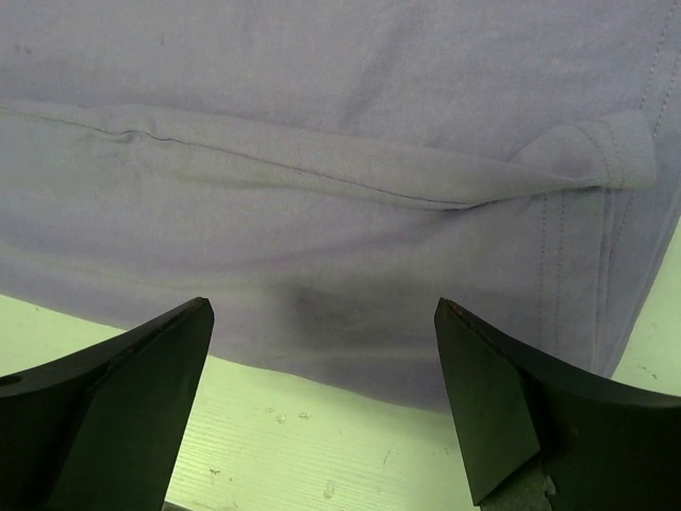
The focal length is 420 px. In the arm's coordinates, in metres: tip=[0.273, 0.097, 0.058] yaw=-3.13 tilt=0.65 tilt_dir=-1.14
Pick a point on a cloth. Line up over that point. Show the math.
Cloth: at (322, 167)
Spot straight below the gripper: (357, 268)
Error right in the picture ≈ -0.016 m
Error up in the picture ≈ 0.045 m
Picture right, in the arm's axes = (cos(yaw), sin(yaw)) = (cos(-3.13), sin(-3.13)) = (-1.000, -0.012)
Picture up, in the arm's axes = (-sin(yaw), cos(yaw)) = (0.012, -1.000)
Move = error right × picture right + error up × picture up = -0.016 × (-1.000, -0.012) + 0.045 × (0.012, -1.000) = (0.017, -0.045) m
New position = tip + move = (0.273, 0.097) + (0.017, -0.045) = (0.290, 0.052) m
Length of the move = √(0.017² + (-0.045)²) = 0.048 m
Lined up before the move (within 0.02 m)? 0.048 ≥ 0.02, so no
